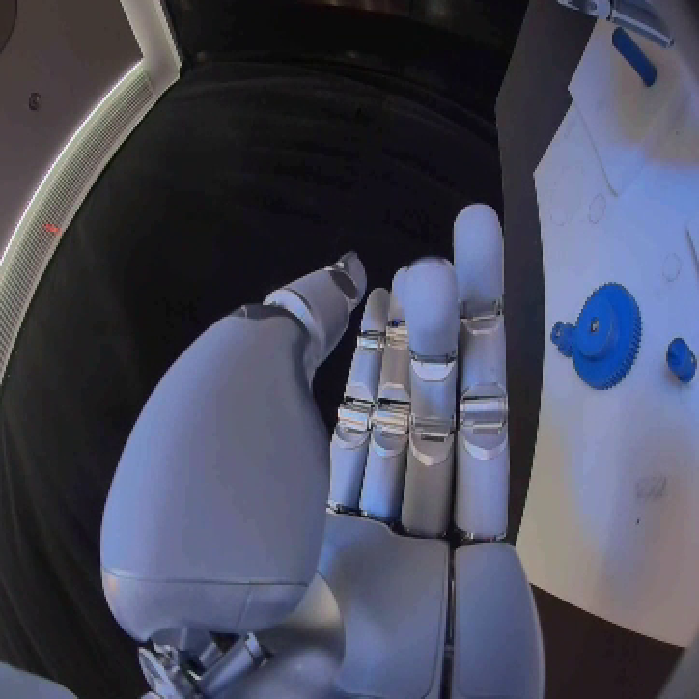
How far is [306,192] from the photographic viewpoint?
0.717m

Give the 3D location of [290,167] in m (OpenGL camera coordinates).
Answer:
(-0.172, 0.461, -0.747)

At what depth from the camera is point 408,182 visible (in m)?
0.746

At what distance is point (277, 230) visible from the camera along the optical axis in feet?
2.220

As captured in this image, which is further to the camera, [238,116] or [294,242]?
[238,116]

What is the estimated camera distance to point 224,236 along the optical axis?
670mm

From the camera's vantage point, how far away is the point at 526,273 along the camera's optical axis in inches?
11.73

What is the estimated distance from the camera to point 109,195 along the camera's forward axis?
2.404 feet

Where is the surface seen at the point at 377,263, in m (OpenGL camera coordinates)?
(0.072, 0.173, -0.659)

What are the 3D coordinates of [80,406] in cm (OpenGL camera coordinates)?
(-77.9, -13.0, -50.5)

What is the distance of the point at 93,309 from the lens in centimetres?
59.0

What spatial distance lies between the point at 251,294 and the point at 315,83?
840mm

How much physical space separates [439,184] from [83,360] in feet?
3.902

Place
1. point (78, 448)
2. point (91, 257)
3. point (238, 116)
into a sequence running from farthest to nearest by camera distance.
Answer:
point (238, 116) → point (91, 257) → point (78, 448)

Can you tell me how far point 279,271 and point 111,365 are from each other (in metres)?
0.536

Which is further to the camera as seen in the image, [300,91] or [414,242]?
[300,91]

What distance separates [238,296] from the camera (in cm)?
62.1

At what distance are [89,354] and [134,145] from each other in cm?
85.3

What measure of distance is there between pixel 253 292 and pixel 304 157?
41.5 centimetres

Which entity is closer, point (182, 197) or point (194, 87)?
point (182, 197)

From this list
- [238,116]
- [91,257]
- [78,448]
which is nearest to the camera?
[78,448]

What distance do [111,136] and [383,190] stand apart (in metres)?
1.314

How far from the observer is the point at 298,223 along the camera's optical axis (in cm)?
68.5
